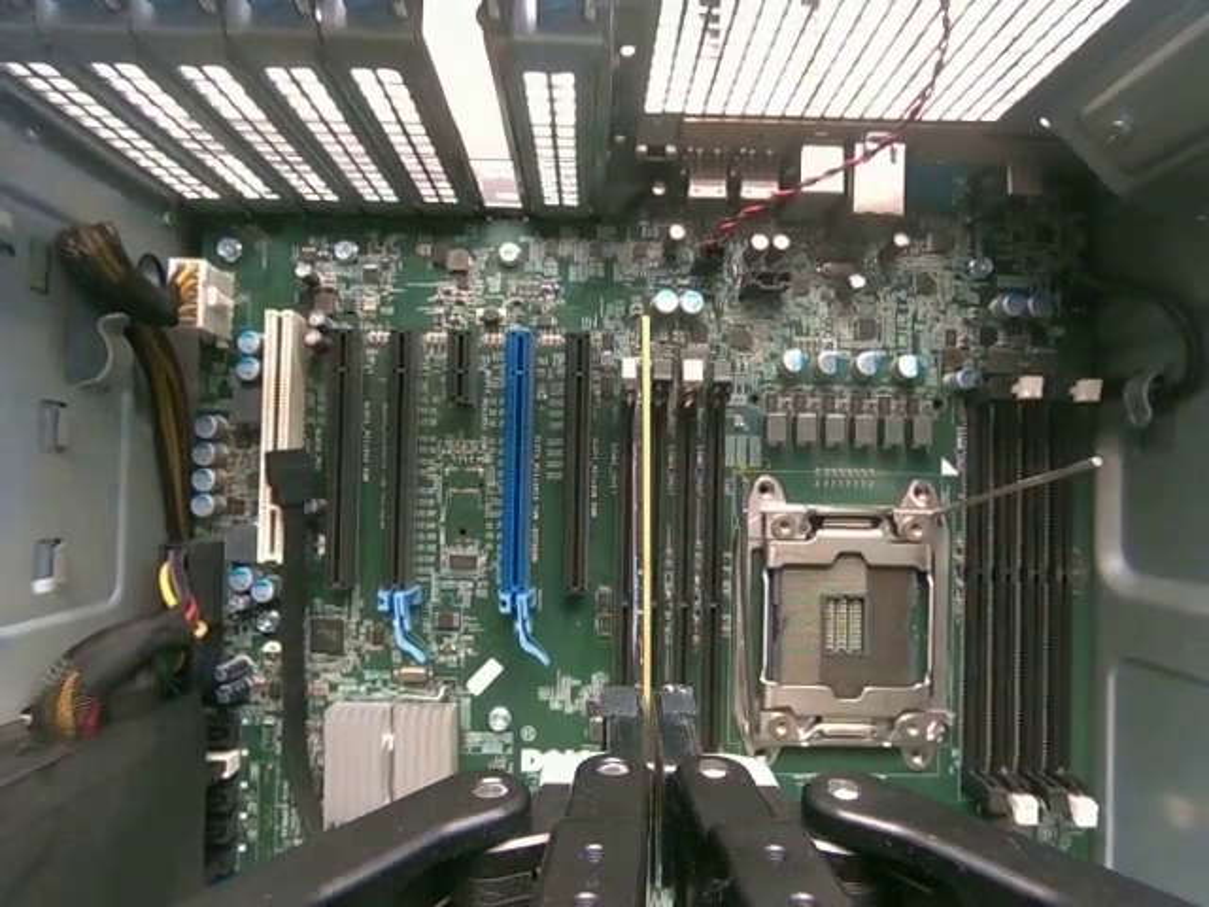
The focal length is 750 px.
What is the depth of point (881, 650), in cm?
26.1
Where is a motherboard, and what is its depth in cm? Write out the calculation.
Pixel: (796, 429)
Edges: (201, 529), (1091, 513)
Apparent size = sqrt((1091 - 201)^2 + (529 - 513)^2) = 890 px
Physical size ≈ 31.9 cm
Depth = focal length * physical size / apparent size = 750 * 31.9 / 890 = 26.9 cm
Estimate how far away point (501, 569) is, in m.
0.256
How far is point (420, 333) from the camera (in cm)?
26.5
